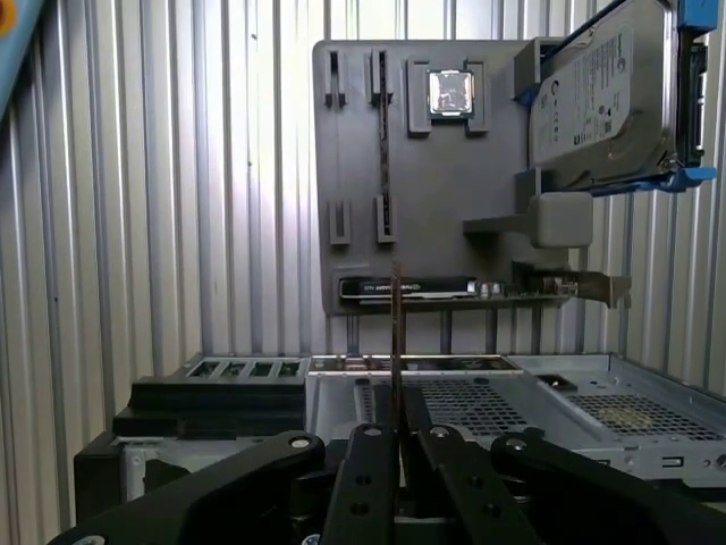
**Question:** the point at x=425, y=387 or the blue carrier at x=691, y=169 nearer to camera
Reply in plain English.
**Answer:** The blue carrier at x=691, y=169, I think.

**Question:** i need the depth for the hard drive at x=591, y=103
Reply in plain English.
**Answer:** Maybe 10.8 inches.

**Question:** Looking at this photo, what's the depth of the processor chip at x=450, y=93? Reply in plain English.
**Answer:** Looks like 13.4 inches.

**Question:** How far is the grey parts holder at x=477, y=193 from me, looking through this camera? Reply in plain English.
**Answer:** It's 14.2 inches away.

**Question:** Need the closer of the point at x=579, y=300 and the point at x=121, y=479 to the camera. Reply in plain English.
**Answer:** The point at x=121, y=479 is closest.

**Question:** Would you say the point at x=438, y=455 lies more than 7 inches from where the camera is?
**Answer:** No

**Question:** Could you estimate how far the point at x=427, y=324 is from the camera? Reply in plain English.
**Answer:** About 14.7 inches from the camera.

